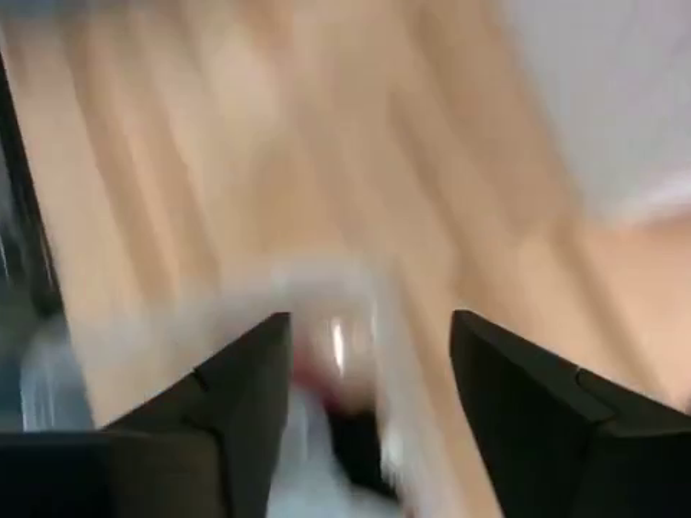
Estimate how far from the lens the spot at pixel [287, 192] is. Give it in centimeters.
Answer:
About 37.7 centimeters
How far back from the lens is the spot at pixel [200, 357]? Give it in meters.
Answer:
About 0.363 meters
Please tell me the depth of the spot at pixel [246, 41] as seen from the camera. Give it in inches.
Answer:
About 15.8 inches
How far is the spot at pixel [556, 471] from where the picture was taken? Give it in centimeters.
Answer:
About 6.8 centimeters
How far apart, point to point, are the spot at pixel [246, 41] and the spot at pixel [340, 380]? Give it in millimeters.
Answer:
About 295 millimeters
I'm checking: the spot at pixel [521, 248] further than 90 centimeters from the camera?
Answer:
No
